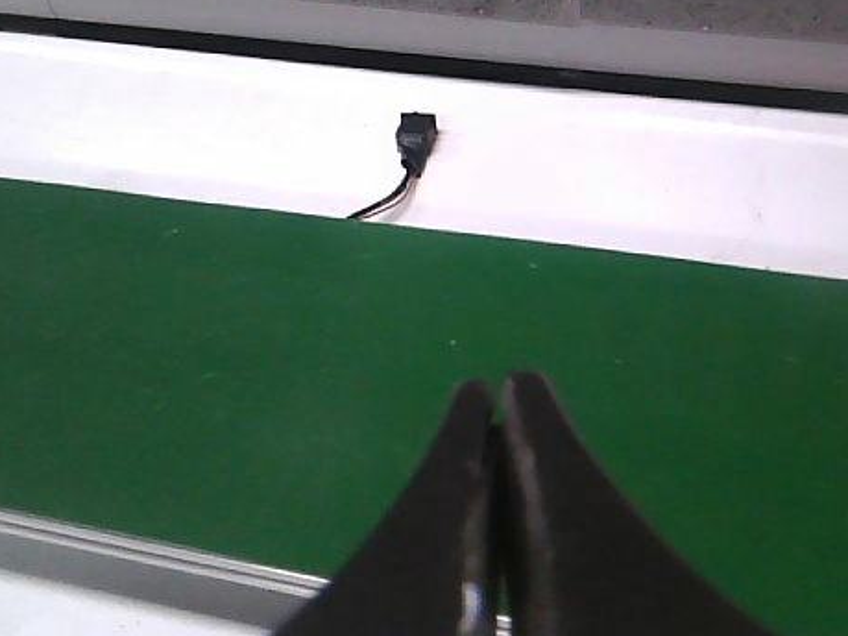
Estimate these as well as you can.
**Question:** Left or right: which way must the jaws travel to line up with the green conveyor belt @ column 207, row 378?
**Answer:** left

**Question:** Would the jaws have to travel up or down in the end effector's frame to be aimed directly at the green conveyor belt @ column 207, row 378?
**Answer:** down

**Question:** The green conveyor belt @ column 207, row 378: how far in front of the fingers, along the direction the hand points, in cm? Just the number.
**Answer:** 20.4

